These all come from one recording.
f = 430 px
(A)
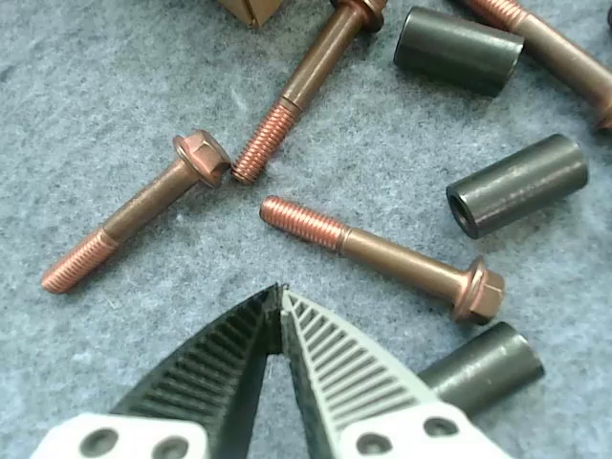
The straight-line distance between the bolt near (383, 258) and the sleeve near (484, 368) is 40mm.
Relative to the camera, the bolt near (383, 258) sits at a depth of 129mm.
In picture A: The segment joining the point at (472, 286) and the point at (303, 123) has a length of 75mm.
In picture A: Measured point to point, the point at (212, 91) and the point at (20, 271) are 95mm apart.
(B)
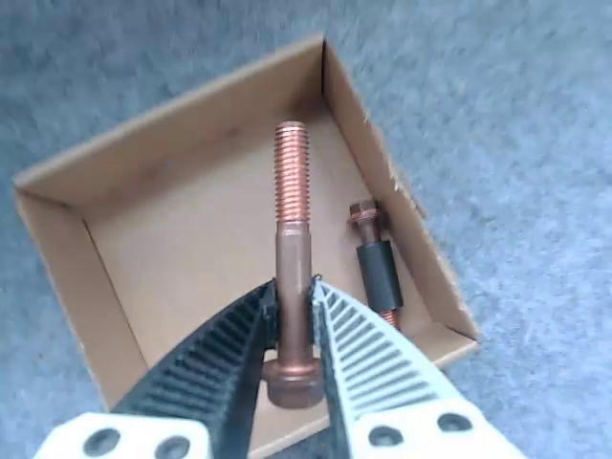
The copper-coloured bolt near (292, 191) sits 119mm from the camera.
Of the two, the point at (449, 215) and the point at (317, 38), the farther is the point at (449, 215).
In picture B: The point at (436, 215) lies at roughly 241mm from the camera.
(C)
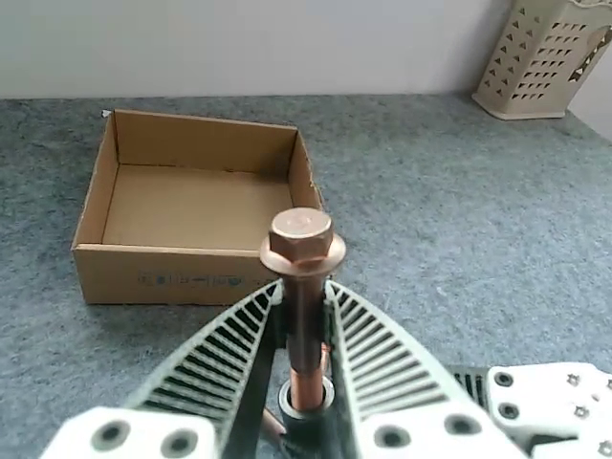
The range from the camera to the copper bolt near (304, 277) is 104mm.
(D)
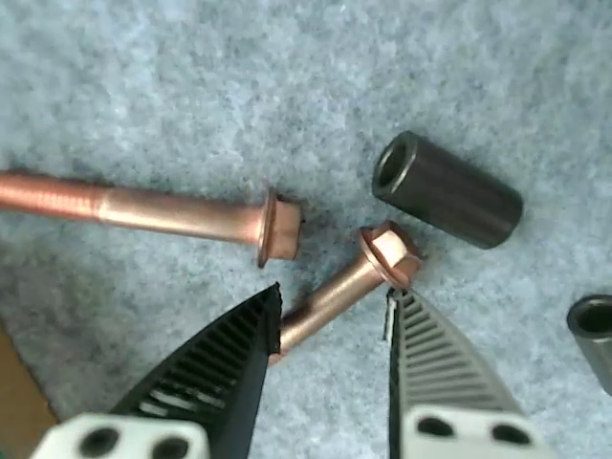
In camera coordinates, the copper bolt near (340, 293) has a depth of 118mm.
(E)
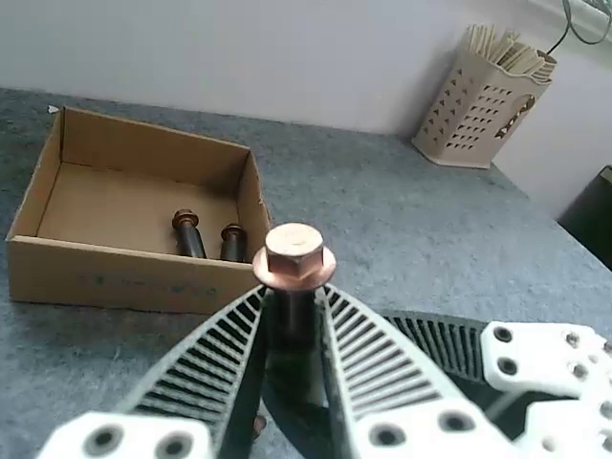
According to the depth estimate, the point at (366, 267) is 415mm from the camera.
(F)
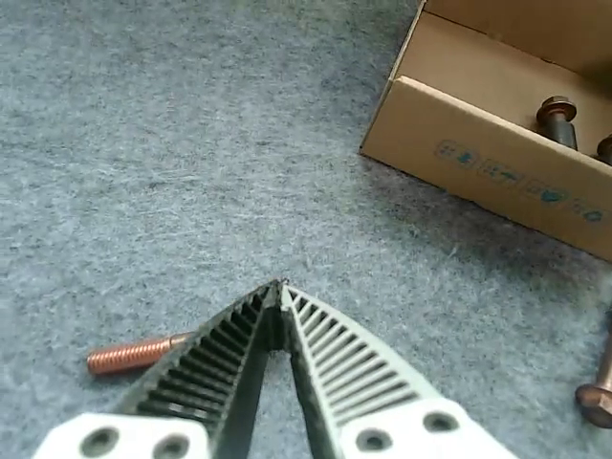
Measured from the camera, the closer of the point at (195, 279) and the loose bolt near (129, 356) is the loose bolt near (129, 356).
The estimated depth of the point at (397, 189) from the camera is 229mm.
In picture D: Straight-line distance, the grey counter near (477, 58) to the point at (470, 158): 25mm.
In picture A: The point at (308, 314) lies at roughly 113mm from the camera.
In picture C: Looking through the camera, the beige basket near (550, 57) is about 553mm away.
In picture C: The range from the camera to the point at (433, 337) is 316mm.
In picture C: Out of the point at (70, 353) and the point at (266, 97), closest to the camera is the point at (70, 353).
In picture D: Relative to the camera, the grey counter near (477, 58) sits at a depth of 105mm.
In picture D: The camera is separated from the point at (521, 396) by 156mm.
